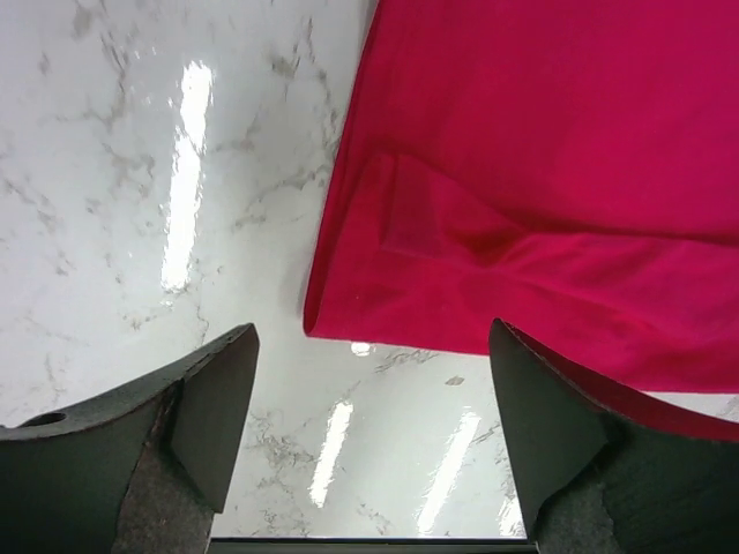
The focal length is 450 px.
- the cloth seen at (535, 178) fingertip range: 12.6 cm
